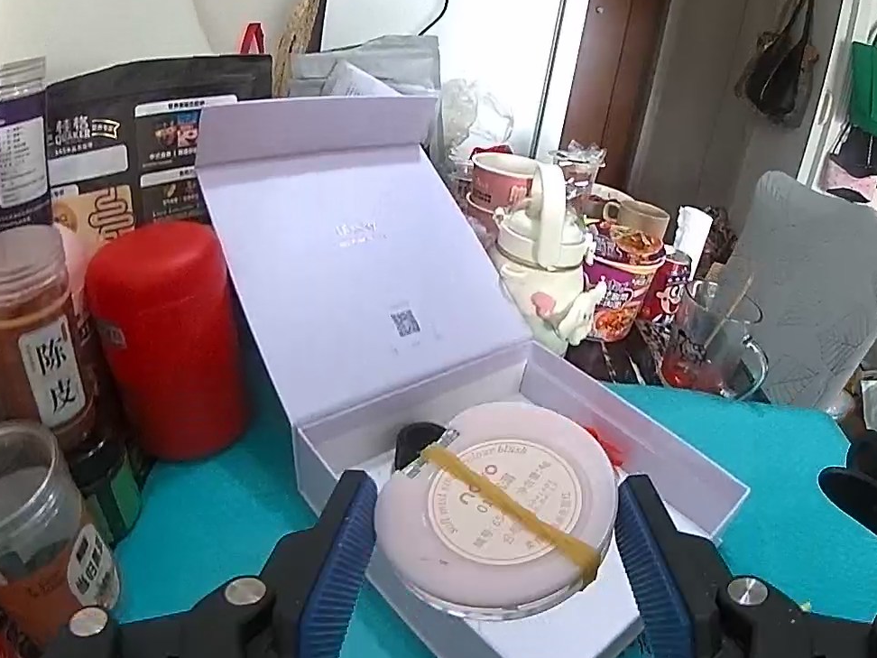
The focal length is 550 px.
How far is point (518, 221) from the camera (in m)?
0.471
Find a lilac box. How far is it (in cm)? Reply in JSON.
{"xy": [380, 312], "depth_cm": 40.0}
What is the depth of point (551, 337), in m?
0.497
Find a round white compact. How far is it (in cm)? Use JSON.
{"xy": [455, 549], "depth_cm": 10.5}
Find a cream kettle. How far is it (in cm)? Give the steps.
Pixel: (540, 252)
Endpoints: (520, 203), (582, 338)
Size in pixels = √((582 − 520)² + (338 − 203)²) = 149 px
Physical size ≈ 13.5 cm
Distance from the camera = focal length × physical size / size in pixels = 550 × 13.5 / 149 = 49.8 cm
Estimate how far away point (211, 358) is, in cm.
33.5
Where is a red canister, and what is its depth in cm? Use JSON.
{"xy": [159, 292], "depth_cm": 29.2}
